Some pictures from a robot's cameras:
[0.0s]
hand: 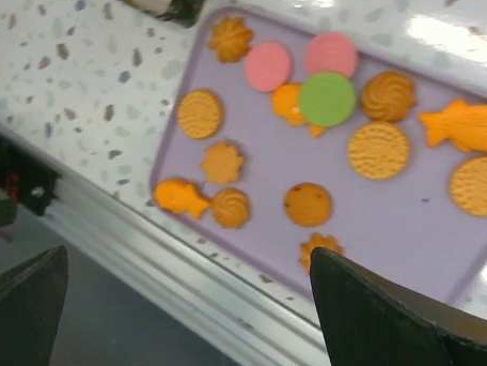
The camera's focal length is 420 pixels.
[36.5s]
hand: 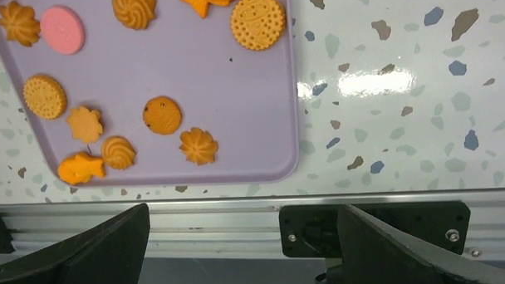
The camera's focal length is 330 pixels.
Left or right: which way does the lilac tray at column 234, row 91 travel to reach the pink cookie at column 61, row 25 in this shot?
Left
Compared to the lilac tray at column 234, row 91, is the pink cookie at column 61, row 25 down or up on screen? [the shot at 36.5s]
Up
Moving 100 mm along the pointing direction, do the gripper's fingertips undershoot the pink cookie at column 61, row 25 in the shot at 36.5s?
Yes
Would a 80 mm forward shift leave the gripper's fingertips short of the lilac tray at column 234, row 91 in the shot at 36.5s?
Yes
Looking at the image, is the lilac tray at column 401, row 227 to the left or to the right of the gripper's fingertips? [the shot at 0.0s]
Right
